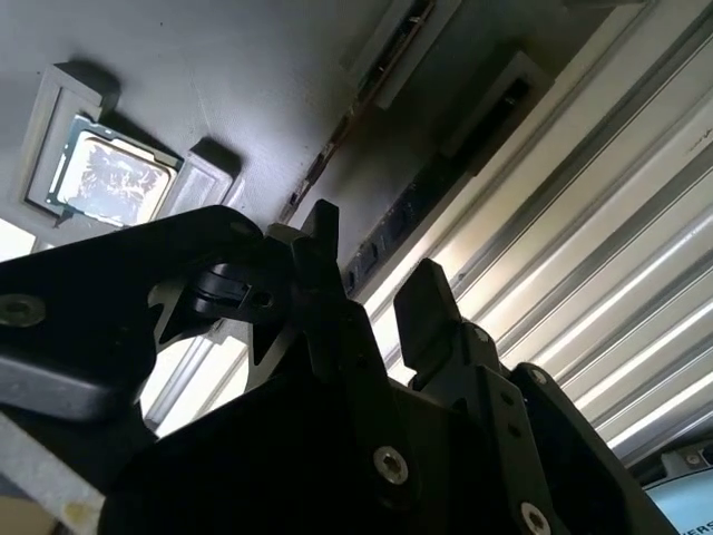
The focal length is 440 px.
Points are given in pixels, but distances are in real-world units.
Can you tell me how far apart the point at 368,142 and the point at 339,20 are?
3.9 centimetres

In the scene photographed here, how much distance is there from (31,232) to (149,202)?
0.056m

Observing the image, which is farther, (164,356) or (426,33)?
(164,356)

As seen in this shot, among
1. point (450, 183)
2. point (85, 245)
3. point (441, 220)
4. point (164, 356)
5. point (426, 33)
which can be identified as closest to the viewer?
point (85, 245)

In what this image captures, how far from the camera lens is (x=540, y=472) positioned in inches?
2.97

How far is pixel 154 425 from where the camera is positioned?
239 mm

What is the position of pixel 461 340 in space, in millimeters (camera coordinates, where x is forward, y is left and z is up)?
(114, -27, -19)

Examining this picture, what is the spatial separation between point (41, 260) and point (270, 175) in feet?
0.315

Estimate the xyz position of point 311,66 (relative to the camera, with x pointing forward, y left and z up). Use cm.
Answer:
(14.3, 1.4, 6.5)

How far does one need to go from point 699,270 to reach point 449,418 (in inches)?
6.73

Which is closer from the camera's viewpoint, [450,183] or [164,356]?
[450,183]

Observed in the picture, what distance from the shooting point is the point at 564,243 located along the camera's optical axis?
7.28 inches

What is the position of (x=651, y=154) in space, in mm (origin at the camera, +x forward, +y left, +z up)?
(166, -113, 43)

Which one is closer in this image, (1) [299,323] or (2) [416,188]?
(1) [299,323]

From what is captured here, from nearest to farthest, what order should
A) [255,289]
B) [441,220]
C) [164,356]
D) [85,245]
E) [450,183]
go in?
[85,245] < [255,289] < [450,183] < [441,220] < [164,356]

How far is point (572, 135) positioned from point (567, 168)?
13 millimetres

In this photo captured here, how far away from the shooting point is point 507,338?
0.688 feet

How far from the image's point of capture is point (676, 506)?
0.731 feet

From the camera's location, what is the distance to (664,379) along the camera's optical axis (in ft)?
0.732

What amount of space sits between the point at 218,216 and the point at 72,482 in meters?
0.064

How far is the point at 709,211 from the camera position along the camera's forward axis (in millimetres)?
177

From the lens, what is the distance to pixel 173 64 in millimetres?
144

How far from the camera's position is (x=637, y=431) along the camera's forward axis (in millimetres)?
241
